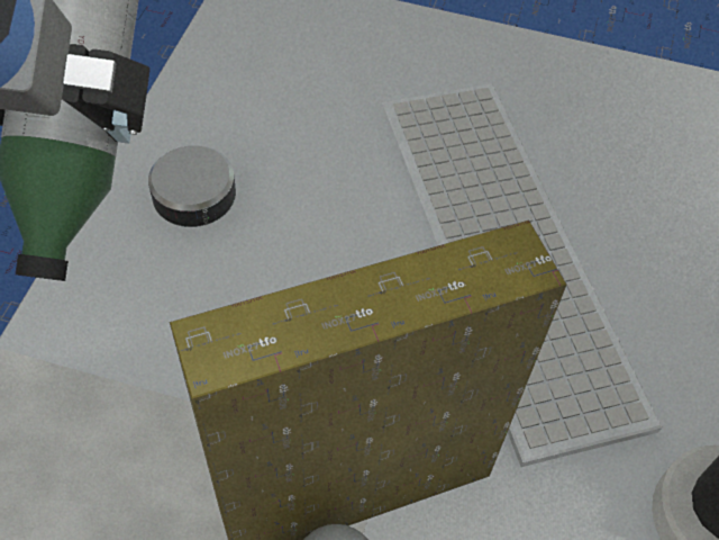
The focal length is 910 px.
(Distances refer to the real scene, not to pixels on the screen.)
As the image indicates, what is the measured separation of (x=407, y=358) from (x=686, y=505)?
13.22 inches

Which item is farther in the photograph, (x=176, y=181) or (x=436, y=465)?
(x=176, y=181)

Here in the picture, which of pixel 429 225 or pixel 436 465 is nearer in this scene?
pixel 436 465

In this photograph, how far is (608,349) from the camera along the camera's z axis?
82.7 centimetres

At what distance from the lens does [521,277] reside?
52.8 cm

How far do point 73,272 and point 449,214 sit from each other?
0.373 meters

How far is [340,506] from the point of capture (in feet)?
2.286

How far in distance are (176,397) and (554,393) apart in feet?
1.094

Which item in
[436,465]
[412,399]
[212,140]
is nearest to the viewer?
[412,399]

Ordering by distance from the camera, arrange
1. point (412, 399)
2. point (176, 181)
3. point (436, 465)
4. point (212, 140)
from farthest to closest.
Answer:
point (212, 140) → point (176, 181) → point (436, 465) → point (412, 399)

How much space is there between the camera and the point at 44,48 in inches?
15.79

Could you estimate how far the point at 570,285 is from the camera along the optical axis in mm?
866

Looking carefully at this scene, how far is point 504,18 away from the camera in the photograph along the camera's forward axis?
2190 millimetres

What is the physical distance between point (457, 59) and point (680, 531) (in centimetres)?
58.7

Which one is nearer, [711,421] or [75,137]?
[75,137]

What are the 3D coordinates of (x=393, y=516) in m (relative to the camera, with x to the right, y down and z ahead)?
(0.028, 0.204, 0.750)

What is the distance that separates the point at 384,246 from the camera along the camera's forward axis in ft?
2.969

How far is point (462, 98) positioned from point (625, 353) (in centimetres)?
34.2

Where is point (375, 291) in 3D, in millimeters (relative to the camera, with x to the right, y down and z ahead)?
(9, 13, 518)

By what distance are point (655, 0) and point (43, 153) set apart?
6.677 ft

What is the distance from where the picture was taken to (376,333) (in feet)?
1.650

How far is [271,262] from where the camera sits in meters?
0.890

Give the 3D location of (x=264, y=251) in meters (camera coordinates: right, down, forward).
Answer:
(-0.094, -0.018, 0.897)
